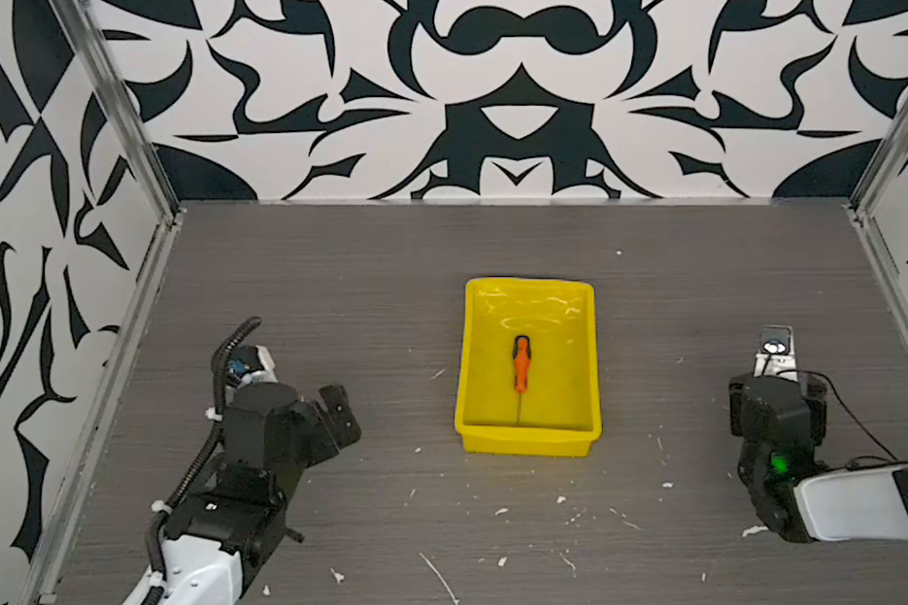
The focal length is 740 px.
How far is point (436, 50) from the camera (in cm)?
106.9
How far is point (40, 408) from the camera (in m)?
0.939
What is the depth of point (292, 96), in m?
1.128
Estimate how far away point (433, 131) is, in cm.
118.4
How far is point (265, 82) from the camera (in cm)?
111.4
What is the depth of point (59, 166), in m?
0.991
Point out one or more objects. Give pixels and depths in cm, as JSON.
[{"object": "orange black screwdriver", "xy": [522, 348], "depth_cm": 102.6}, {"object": "yellow plastic bin", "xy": [556, 413], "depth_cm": 99.1}]
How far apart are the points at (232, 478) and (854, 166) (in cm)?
107.9
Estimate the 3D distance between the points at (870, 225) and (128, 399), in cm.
121.5
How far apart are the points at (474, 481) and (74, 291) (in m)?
0.609
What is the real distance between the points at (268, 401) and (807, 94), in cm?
91.4
